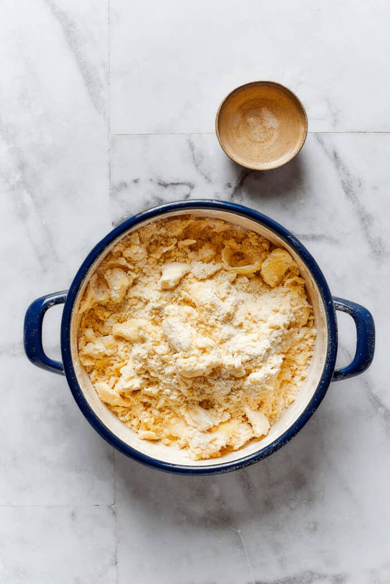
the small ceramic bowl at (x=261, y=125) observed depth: 29.3 in
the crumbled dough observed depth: 26.8 in
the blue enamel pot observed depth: 27.3 in
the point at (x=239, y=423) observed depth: 27.5 in
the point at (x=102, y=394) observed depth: 27.4 in
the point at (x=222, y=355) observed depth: 26.7 in
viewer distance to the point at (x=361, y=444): 29.9 in
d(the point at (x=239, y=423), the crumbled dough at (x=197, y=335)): 3.3 in
